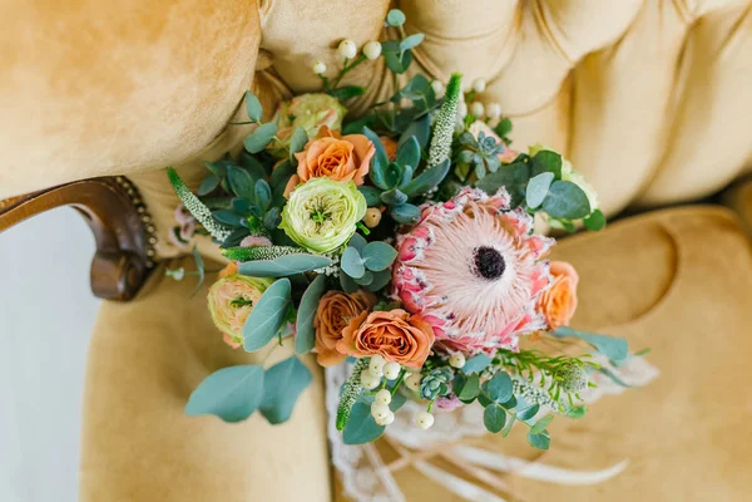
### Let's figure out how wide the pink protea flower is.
I'd put it at 0.120 m.

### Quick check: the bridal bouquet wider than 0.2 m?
yes

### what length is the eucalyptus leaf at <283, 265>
My estimate is 0.066 m.

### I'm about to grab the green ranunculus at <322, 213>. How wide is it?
Somewhere near 0.059 m.

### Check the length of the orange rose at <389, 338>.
I'd say 0.066 m.

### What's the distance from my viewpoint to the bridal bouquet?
It's about 0.584 m away.

